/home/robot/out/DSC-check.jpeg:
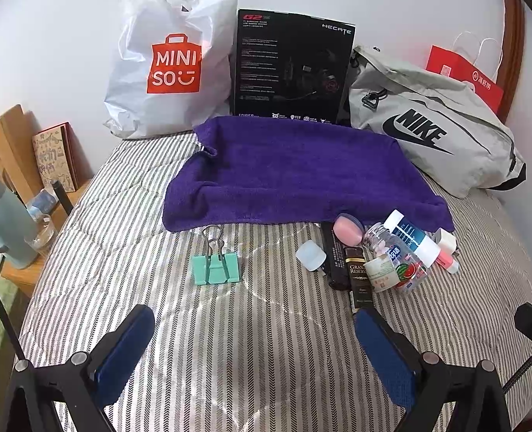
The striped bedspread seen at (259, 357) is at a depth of 6.4 in.
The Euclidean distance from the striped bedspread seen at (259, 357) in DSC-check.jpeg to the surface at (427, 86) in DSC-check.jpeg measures 20.4 in.
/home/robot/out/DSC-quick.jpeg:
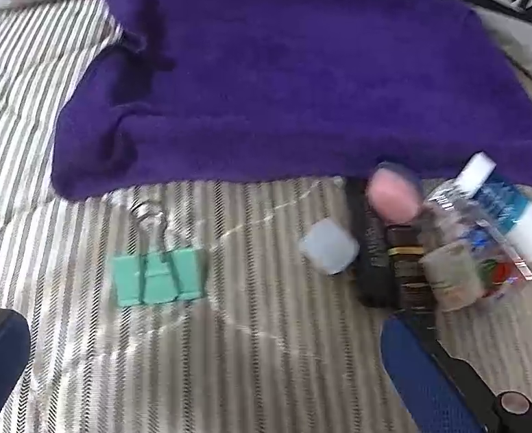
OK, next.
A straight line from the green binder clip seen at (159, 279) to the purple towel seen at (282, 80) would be 6.9 in long.
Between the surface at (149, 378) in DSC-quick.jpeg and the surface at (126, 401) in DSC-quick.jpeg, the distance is 0.6 in.
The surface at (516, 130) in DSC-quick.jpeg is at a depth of 12.0 in.
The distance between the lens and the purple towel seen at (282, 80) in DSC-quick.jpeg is 11.7 in.
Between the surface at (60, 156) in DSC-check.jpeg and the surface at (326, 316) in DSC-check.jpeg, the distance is 29.5 in.
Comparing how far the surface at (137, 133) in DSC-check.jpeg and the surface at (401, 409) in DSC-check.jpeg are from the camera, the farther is the surface at (137, 133) in DSC-check.jpeg.
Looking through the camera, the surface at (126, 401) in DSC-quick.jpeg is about 6.8 in away.
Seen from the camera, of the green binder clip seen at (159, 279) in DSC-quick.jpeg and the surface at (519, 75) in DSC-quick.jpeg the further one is the surface at (519, 75) in DSC-quick.jpeg.
